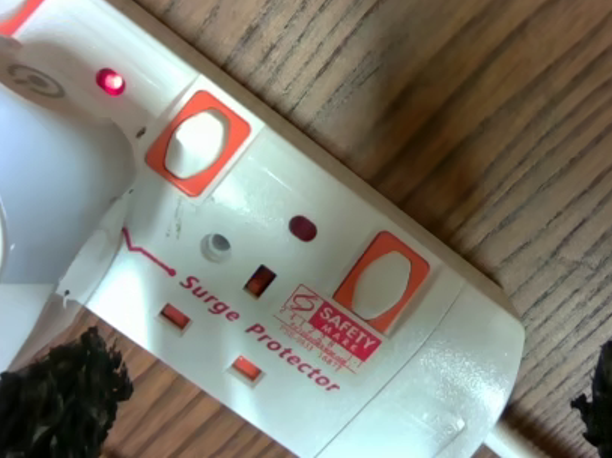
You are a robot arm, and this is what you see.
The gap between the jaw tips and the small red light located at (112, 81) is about 8 centimeters.
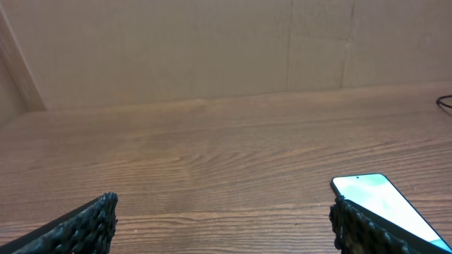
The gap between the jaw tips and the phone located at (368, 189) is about 28 centimeters.
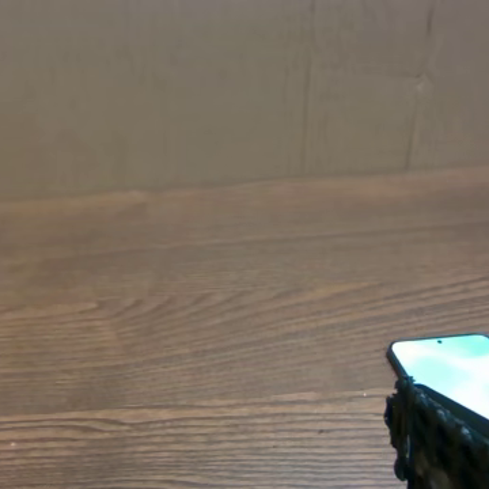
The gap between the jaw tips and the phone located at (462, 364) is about 28 centimeters.
